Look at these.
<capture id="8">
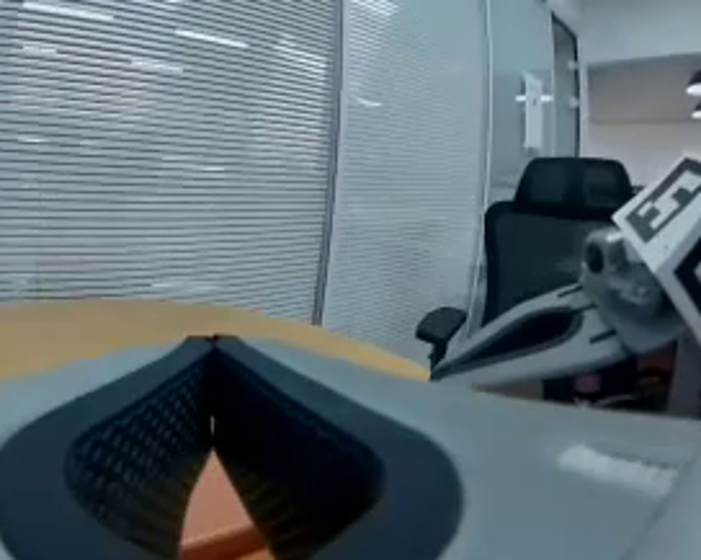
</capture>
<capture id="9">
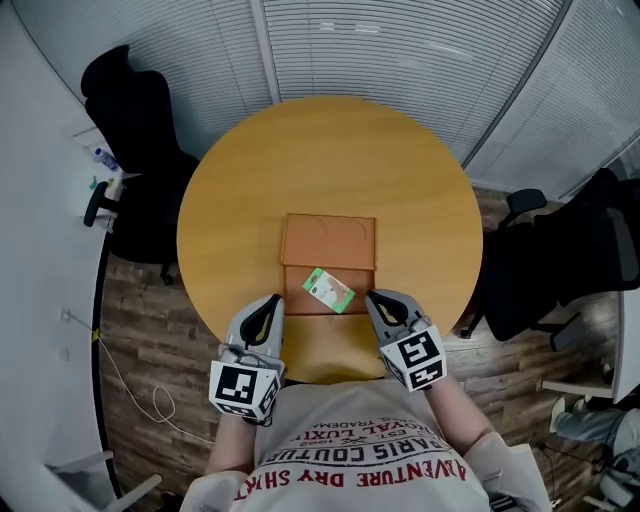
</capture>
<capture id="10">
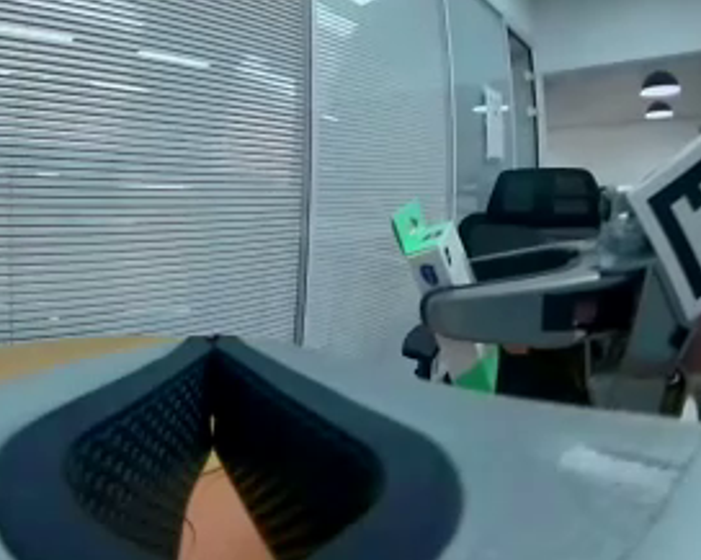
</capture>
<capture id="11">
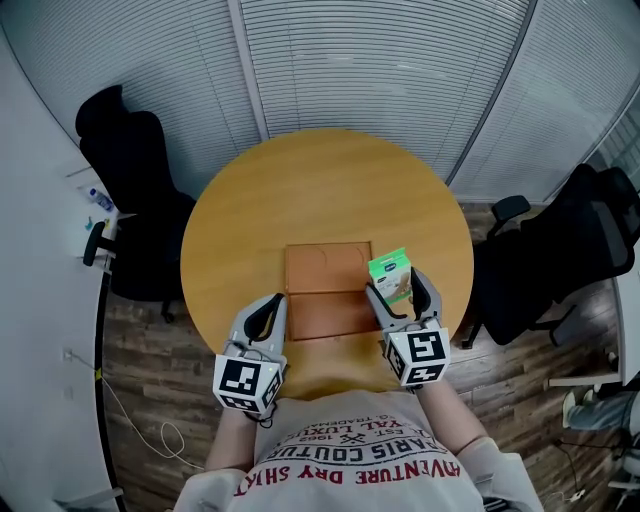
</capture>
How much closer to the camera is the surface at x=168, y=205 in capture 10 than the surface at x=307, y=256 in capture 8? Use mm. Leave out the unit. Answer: 425
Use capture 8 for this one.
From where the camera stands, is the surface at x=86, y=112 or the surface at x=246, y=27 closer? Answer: surface at x=86, y=112
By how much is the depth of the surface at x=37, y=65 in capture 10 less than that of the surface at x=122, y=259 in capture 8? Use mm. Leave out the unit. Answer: 330
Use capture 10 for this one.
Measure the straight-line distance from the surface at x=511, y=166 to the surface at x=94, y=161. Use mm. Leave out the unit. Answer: 2968
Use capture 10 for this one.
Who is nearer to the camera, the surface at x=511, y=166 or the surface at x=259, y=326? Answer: surface at x=259, y=326
